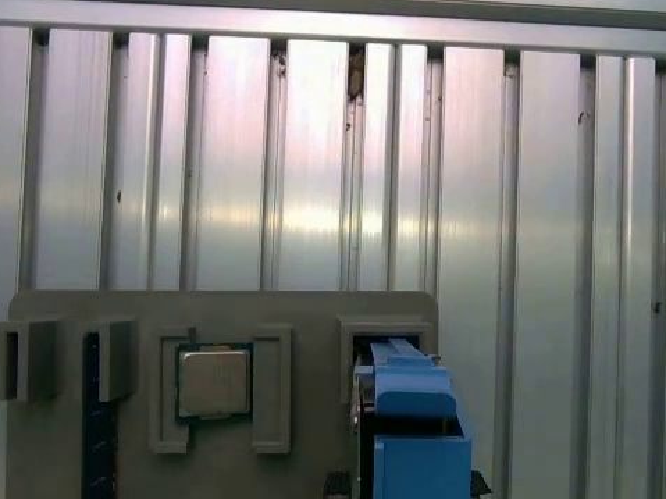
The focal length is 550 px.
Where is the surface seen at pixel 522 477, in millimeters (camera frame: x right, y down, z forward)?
(95, 114, 265)

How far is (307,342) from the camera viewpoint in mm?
263

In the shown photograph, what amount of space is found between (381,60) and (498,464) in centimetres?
21.3

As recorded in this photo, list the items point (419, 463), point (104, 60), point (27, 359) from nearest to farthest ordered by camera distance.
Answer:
1. point (419, 463)
2. point (27, 359)
3. point (104, 60)

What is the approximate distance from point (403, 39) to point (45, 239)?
0.677ft

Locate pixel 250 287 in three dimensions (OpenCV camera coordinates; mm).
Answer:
(-40, 19, 276)

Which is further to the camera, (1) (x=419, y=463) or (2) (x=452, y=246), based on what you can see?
(2) (x=452, y=246)

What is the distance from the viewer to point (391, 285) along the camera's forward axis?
0.902ft

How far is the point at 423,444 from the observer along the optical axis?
0.114 m

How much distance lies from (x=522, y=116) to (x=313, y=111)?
0.107 meters

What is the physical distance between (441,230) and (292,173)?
80 mm

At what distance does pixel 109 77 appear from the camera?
290mm

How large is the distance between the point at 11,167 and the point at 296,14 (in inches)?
6.40

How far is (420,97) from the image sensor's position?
0.284 metres

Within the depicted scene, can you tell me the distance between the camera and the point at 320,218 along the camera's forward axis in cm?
27.9

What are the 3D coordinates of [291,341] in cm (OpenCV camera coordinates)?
(-2.0, 4.4, 26.2)

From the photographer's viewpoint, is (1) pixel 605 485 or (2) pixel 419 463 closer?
(2) pixel 419 463

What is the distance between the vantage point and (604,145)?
280 mm

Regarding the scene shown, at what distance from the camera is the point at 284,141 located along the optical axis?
0.286 meters

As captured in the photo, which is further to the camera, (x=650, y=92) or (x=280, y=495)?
(x=650, y=92)

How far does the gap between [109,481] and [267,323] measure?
0.104 meters

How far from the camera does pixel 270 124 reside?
28.7 cm

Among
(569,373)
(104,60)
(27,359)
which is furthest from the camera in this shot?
(104,60)
